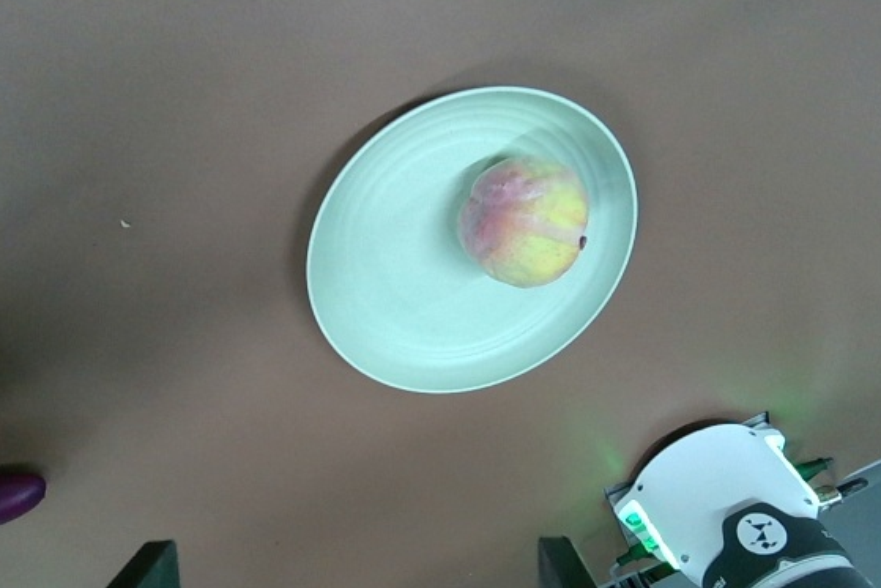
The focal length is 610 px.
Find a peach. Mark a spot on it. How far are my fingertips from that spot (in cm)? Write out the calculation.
Where the fingertips would meet: pixel (359, 547), depth ≈ 16.4 cm
Peach: pixel (525, 223), depth ≈ 33.8 cm
Forward = object depth − fingertip depth = 33.8 − 16.4 = 17.4 cm
Right of the fingertips ≈ 8.1 cm
Down from the fingertips ≈ -11.7 cm
Total distance = √(forward² + right² + down²) = √(17.4² + 8.1² + (-11.7)²) = 22.5 cm
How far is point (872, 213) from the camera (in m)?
0.489
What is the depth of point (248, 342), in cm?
42.8
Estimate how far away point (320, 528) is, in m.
0.566
